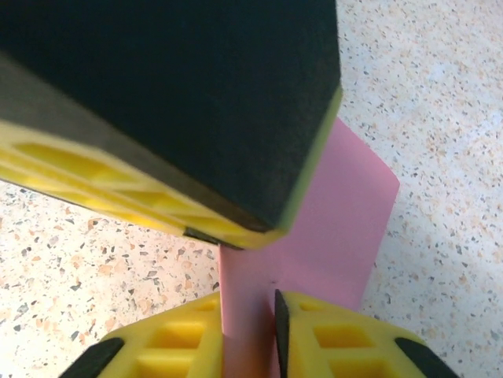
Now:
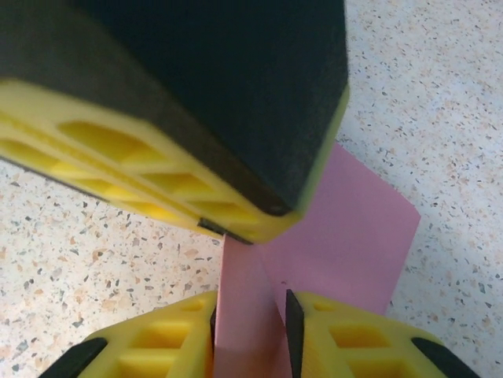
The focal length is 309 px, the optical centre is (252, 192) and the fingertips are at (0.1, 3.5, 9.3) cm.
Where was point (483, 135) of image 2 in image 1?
[459, 111]
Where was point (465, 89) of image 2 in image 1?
[443, 69]
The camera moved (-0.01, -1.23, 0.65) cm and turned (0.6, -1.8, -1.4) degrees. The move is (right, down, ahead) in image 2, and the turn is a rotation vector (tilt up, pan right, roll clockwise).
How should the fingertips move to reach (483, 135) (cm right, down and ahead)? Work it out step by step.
Same point in image 1: (459, 111)
Lens distortion: small
Corrected for the turn = (459, 111) rotated by (-0.6, 1.8, 1.4) degrees = (475, 118)
Parallax in y = 118 - 135 = -17 px
Pixels from centre = 118 - 192 = -74 px
Depth = (focal length * move down - pixels from centre * move ahead) / parallax = (309 * (-1.23) - (-74) * 0.65) / (-17) = (-380.07 - (-48.1)) / (-17) = -331.97 / (-17) = 19.5 cm
Right of the camera: about 14.8 cm
Down from the camera: about -3.6 cm
Offset = (right, down, depth) - fingertips = (14.8, -3.6, 19.5) - (0.1, 3.5, 9.3) = (14.7, -7.1, 10.2) cm
Between the fingers? no
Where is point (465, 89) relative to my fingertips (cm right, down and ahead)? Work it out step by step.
Same point in image 1: (443, 69)
Lens distortion: small
Corrected for the turn = (443, 69) rotated by (-0.6, 1.8, 1.4) degrees = (459, 75)
Parallax in y = 75 - 89 = -14 px
Pixels from centre = 75 - 192 = -117 px
Depth = (focal length * move down - pixels from centre * move ahead) / parallax = (309 * (-1.23) - (-117) * 0.65) / (-14) = (-380.07 - (-76.05)) / (-14) = -304.02 / (-14) = 21.7 cm
Right of the camera: about 15.2 cm
Down from the camera: about -7.3 cm
Offset = (right, down, depth) - fingertips = (15.2, -7.3, 21.7) - (0.1, 3.5, 9.3) = (15.1, -10.8, 12.4) cm
Between the fingers? no
